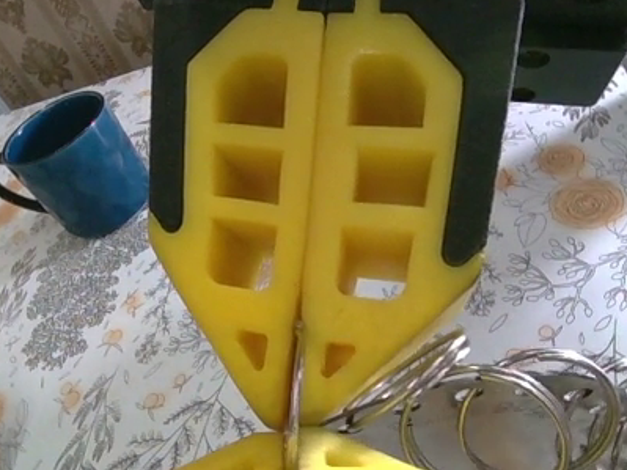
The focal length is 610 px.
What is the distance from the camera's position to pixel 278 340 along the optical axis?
0.302 ft

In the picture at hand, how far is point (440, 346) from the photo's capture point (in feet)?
0.96

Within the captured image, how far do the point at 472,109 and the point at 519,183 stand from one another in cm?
31.0

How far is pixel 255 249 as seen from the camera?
0.10m

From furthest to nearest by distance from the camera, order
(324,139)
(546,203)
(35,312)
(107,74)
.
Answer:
(107,74), (35,312), (546,203), (324,139)

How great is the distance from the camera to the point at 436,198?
0.285 feet

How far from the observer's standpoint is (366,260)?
0.10m

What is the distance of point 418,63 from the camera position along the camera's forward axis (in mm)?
86

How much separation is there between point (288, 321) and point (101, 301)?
1.214ft

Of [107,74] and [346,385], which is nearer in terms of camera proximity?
[346,385]

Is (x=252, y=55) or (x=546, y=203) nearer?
(x=252, y=55)

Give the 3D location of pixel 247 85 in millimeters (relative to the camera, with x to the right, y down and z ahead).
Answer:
(-10, -23, 96)

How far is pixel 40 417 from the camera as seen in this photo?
1.216 feet

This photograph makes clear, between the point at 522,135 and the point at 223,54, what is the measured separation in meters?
0.35

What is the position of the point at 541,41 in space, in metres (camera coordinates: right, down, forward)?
(0.045, -0.038, 0.123)

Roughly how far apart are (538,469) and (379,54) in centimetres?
22.5

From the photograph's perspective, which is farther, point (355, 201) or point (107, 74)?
point (107, 74)

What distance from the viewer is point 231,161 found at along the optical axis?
3.77 inches

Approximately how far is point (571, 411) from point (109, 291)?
0.31m

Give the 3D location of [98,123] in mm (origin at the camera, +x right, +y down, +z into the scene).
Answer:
(-158, -82, 441)

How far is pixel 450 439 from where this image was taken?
27.8cm

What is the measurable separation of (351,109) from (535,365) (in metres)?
0.23

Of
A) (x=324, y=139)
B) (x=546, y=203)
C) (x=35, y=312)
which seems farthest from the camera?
(x=35, y=312)
